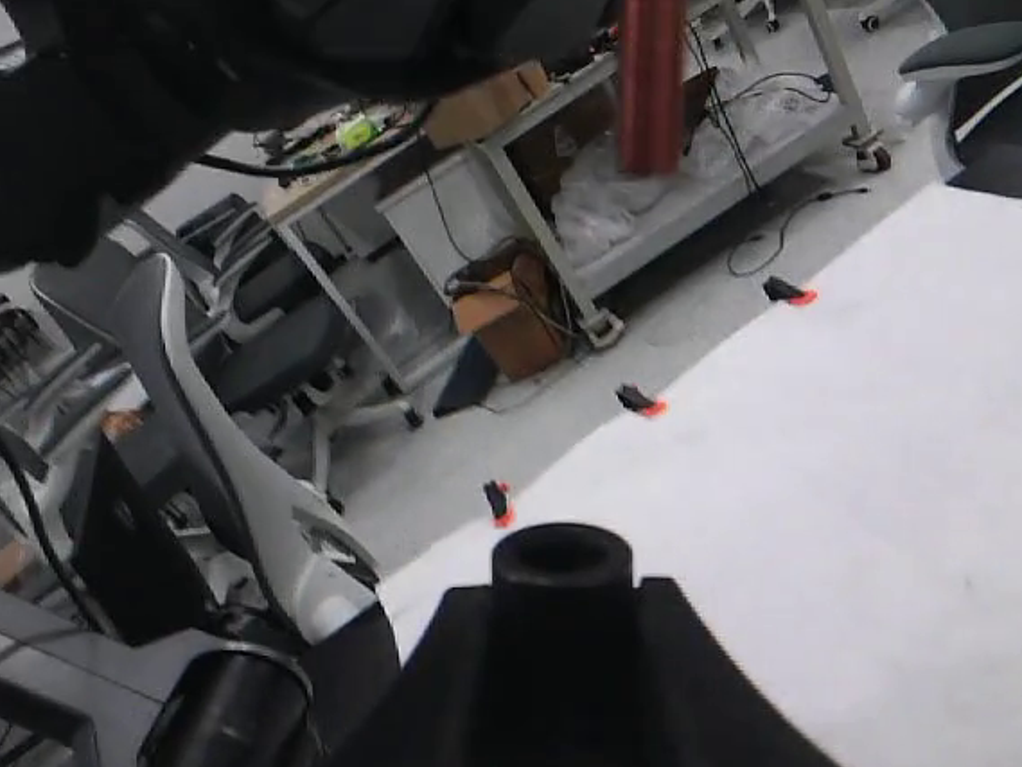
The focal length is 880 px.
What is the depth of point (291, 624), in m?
1.187
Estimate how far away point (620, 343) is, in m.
2.677
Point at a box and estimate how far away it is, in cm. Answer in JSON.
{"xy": [476, 110], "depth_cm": 235.0}
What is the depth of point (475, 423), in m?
2.783
